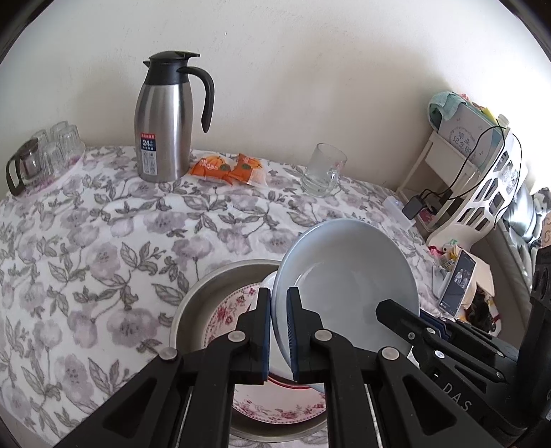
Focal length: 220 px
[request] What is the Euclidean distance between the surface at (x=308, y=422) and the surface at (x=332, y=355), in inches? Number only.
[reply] 7.2
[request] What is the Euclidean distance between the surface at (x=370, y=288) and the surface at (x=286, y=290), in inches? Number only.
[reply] 2.9
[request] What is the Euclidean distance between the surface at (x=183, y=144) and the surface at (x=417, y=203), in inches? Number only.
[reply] 23.9
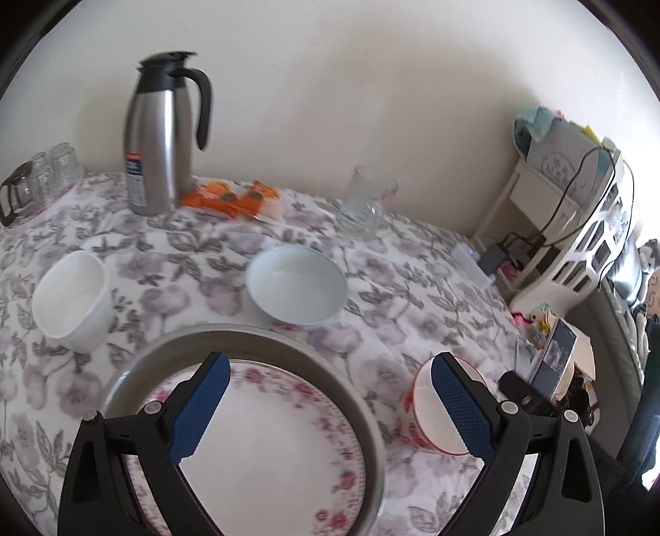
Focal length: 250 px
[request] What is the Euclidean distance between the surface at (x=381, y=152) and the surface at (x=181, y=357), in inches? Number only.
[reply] 20.7
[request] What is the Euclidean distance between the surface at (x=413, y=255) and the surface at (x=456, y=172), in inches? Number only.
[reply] 10.9
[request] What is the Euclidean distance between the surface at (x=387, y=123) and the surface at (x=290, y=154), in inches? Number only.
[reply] 8.5
